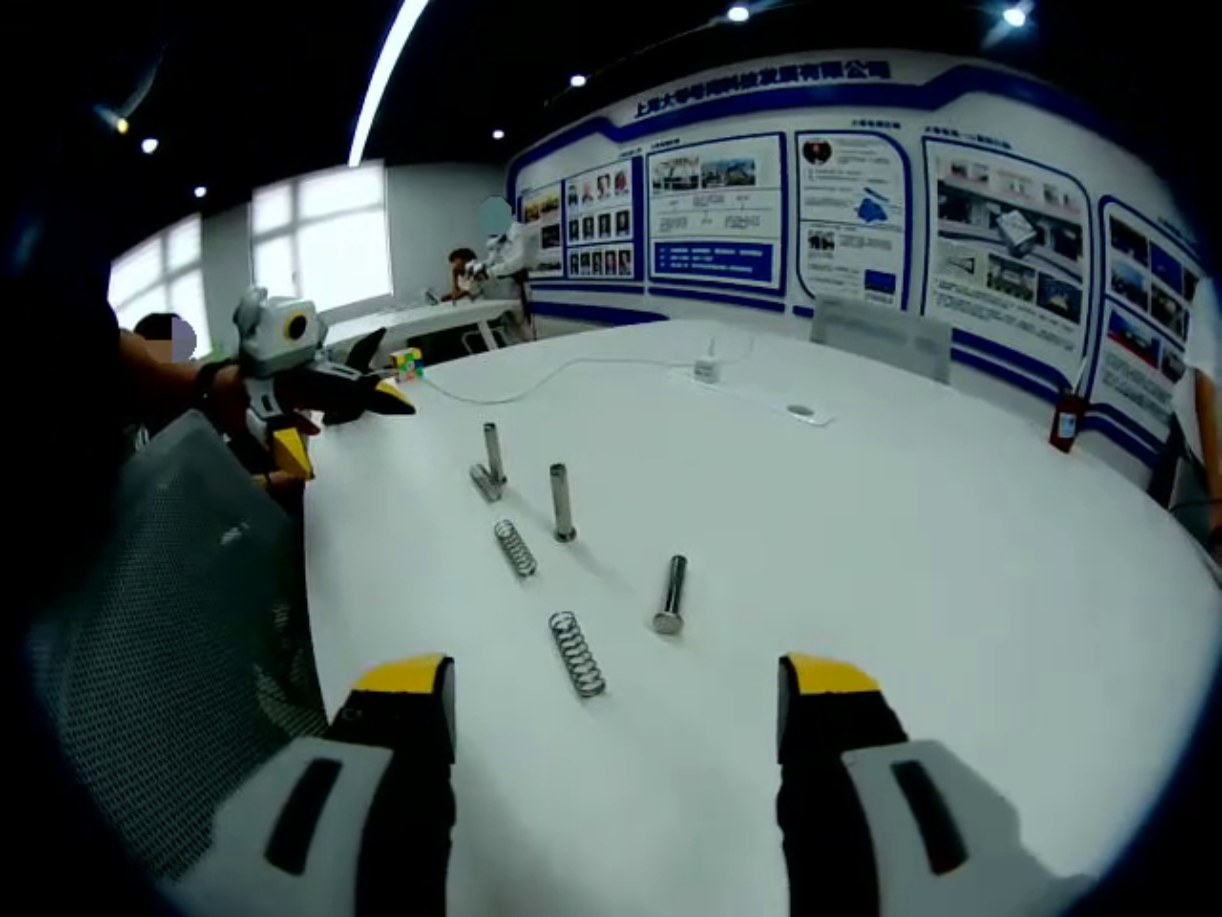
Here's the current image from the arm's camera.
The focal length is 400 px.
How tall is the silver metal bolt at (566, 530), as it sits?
Its top is 5.4 cm up.

